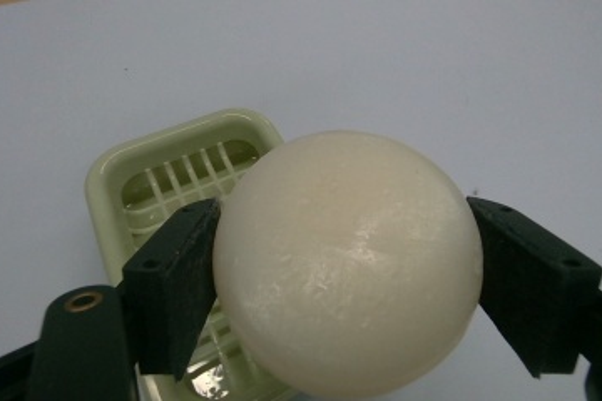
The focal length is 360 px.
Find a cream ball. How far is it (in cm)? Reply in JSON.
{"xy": [346, 248], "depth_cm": 7.3}
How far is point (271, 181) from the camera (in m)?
0.084
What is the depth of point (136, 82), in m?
0.219
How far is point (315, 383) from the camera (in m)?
0.068
